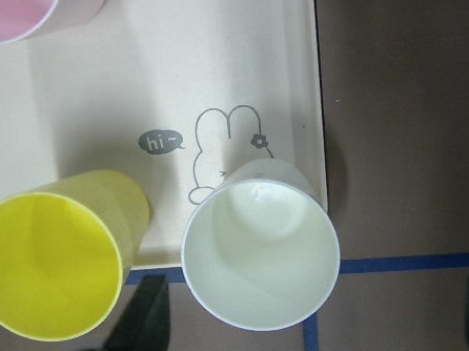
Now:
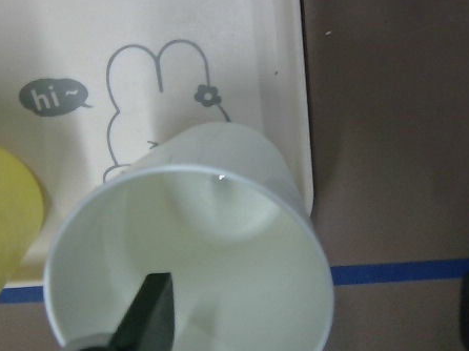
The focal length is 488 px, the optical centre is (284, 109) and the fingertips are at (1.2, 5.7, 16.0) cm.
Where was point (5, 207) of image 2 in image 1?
[136, 212]
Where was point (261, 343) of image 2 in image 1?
[298, 293]
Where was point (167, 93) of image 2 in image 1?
[233, 139]
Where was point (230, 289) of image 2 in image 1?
[278, 267]
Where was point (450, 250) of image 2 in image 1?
[423, 249]
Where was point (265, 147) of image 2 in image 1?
[298, 174]
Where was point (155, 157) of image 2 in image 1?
[232, 178]
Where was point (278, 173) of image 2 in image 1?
[306, 188]
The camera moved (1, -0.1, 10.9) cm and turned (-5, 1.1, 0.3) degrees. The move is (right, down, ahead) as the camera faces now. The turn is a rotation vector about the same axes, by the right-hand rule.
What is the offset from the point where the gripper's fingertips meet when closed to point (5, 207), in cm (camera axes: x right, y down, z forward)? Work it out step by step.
Same point in image 1: (136, 212)
Lens distortion: small
Corrected for the turn = (136, 212) rotated by (5, -1.1, -0.3) degrees = (128, 169)
Parallax in x = 128 - 5 = 123 px
Pixels from centre = 128 - 284 = -156 px
Depth = (focal length · move right - pixels from centre · move ahead) / parallax = (488 · 1 - (-156) · 10.9) / 123 = (488 - (-1700.4)) / 123 = 2188.4 / 123 = 17.8 cm
Right of the camera = (x - centre x) · depth / focal length = (5 - 284) · 17.8 / 488 = -10.2 cm
Down from the camera = (y - centre y) · depth / focal length = (207 - 109) · 17.8 / 488 = 3.6 cm
From the fingertips = (right, down, depth) - fingertips = (-10.2, 3.6, 17.8) - (1.2, 5.7, 16.0) = (-11.4, -2.1, 1.8) cm
Between the fingers? no
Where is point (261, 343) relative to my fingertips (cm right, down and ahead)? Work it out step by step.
Same point in image 1: (298, 293)
Lens distortion: small
Corrected for the turn = (298, 293) rotated by (5, -1.1, -0.3) degrees = (289, 246)
Parallax in y = 246 - 343 = -97 px
Pixels from centre = 246 - 109 = 137 px
Depth = (focal length · move down - pixels from centre · move ahead) / parallax = (488 · (-0.1) - 137 · 10.9) / (-97) = (-48.8 - 1493.3) / (-97) = -1542.1 / (-97) = 15.9 cm
Right of the camera = (x - centre x) · depth / focal length = (261 - 284) · 15.9 / 488 = -0.7 cm
Down from the camera = (y - centre y) · depth / focal length = (343 - 109) · 15.9 / 488 = 7.6 cm
From the fingertips = (right, down, depth) - fingertips = (-0.7, 7.6, 15.9) - (1.2, 5.7, 16.0) = (-1.9, 1.9, -0.1) cm
Between the fingers? no
